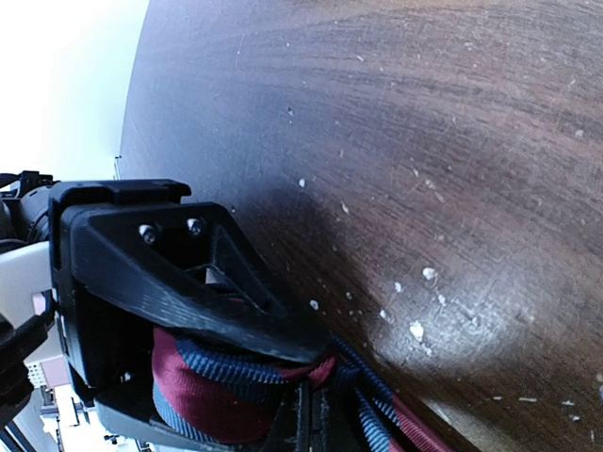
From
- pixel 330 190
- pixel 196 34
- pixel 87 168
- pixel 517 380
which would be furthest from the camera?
pixel 87 168

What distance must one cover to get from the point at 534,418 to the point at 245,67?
0.17 metres

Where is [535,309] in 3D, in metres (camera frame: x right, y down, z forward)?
(0.047, 0.017, 0.052)

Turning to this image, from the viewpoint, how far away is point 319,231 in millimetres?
103

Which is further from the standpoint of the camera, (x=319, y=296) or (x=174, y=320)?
(x=319, y=296)

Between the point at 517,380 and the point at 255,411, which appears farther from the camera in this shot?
the point at 255,411

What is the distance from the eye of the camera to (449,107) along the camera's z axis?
66 mm

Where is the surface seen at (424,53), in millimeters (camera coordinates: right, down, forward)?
(30, -44, 70)

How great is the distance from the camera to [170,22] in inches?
10.94

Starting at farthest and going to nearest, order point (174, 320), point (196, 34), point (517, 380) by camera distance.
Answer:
point (196, 34)
point (174, 320)
point (517, 380)

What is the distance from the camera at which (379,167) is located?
3.29 inches

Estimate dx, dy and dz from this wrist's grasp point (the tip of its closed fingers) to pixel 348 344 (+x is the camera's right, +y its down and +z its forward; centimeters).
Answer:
(1.1, -1.7, 0.2)

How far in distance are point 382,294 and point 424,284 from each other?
1.4 centimetres

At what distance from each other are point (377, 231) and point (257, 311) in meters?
0.04

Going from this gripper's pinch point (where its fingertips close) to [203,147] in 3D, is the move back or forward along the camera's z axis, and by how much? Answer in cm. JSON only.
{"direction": "forward", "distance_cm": 8.8}

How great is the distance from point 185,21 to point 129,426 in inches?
11.58

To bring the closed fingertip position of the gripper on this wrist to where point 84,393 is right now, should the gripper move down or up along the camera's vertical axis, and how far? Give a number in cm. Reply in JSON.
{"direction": "down", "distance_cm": 2.2}

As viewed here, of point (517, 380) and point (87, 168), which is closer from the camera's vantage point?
point (517, 380)

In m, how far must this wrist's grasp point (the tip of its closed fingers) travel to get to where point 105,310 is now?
0.08

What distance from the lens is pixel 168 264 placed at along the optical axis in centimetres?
8.6

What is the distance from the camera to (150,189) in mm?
121

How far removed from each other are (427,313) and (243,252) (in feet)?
0.21

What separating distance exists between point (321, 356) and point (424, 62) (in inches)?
3.22

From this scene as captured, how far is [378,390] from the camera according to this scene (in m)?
0.08

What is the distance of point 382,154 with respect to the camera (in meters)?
0.08

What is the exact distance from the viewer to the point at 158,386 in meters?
0.08

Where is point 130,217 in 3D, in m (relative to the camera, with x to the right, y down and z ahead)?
(-0.057, -0.002, 0.093)
